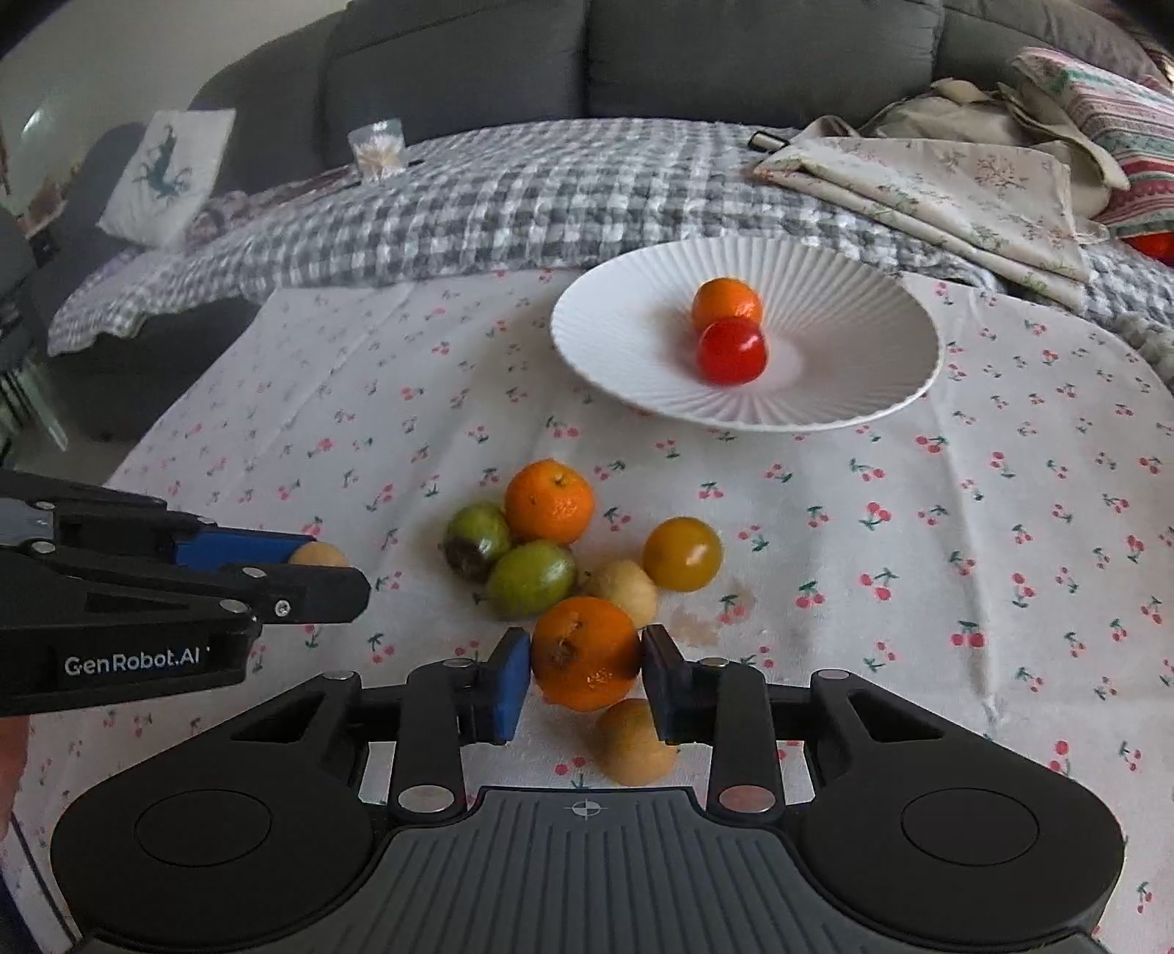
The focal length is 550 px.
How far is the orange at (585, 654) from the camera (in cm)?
13.9
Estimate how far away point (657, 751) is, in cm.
14.9
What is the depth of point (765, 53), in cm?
58.2
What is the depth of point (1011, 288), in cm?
31.7
